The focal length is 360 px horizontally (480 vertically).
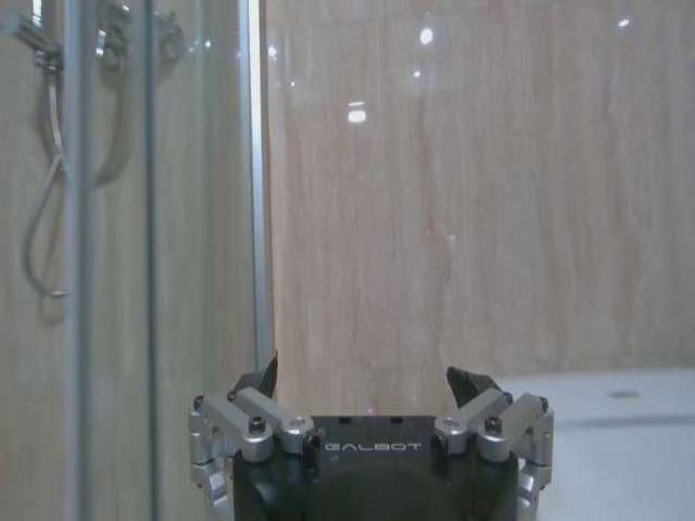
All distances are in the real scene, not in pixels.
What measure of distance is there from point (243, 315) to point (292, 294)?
11.2 cm

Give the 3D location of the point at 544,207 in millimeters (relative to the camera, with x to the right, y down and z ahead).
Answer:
(412, -96, 745)

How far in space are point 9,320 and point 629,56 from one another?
142.6cm

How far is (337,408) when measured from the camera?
737 mm

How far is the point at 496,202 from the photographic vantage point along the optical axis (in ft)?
2.469

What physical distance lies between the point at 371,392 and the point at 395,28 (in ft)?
2.027

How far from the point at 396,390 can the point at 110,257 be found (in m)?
0.541

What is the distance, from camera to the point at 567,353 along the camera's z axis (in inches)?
28.39

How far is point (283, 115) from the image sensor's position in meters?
0.814

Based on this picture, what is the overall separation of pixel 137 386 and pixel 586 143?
0.883 m

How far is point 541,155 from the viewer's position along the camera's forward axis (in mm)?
755

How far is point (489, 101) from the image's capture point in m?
0.773

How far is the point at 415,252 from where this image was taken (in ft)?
2.477

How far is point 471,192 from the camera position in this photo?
758 millimetres

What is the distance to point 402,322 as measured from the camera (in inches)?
29.30

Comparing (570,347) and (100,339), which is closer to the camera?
(100,339)

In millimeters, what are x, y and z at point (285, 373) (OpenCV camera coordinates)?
(-142, 170, 751)

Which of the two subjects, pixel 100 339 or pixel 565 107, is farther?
pixel 565 107

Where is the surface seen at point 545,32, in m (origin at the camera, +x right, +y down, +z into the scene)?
(0.435, -0.396, 0.778)

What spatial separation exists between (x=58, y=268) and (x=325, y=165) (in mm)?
607
